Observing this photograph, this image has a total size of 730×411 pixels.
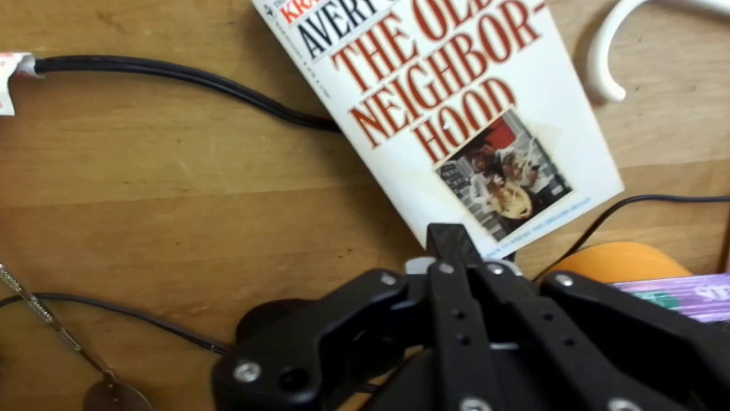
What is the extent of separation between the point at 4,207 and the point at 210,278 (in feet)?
0.38

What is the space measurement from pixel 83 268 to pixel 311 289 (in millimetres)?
137

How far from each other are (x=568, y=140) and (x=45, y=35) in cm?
25.6

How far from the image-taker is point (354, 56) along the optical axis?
0.623 feet

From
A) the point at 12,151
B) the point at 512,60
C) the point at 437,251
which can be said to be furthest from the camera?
the point at 12,151

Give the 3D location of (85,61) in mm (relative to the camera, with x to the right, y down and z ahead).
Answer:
(-135, -69, 200)

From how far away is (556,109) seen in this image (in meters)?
0.20

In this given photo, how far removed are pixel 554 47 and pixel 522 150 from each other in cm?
4.9

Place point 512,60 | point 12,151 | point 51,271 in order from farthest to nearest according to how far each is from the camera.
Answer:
point 51,271 → point 12,151 → point 512,60

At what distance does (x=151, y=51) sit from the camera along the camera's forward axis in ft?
0.67

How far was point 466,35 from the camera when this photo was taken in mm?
189

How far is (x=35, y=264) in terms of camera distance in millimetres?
250

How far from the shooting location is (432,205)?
21.9 centimetres

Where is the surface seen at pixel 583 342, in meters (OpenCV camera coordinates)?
(0.046, 0.029, 0.088)

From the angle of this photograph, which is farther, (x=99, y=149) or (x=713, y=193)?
(x=713, y=193)

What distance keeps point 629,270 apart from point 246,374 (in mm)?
237

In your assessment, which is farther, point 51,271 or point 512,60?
point 51,271

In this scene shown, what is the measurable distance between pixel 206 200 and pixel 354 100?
0.11 meters

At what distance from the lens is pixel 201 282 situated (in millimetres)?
262

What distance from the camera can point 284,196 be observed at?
0.24 metres

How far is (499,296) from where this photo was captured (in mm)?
112

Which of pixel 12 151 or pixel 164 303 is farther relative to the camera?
pixel 164 303

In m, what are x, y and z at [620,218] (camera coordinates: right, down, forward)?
(0.156, 0.007, 0.259)
